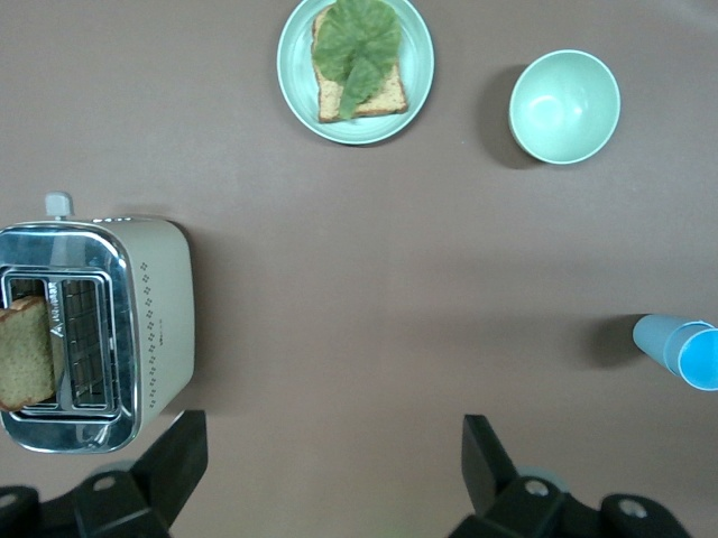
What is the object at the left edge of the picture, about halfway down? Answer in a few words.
a toaster with bread in it
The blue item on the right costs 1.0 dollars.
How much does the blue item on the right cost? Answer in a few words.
1.0 dollars
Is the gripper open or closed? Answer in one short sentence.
The gripper is open.
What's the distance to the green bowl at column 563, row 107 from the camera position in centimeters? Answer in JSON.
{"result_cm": 56.8}
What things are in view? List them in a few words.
toaster, bread, plate, green leaf, bowl, blue cup, gripper
